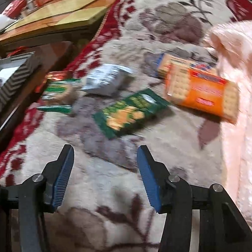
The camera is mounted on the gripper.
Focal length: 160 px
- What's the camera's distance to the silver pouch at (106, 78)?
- 0.226 meters.
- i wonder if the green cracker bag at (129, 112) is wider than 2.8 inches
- No.
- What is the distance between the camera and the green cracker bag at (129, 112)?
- 0.195 meters.
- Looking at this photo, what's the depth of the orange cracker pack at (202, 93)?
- 0.180 meters.
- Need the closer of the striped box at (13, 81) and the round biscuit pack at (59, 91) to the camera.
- The round biscuit pack.
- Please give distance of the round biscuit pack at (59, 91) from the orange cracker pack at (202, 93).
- 0.214 meters.
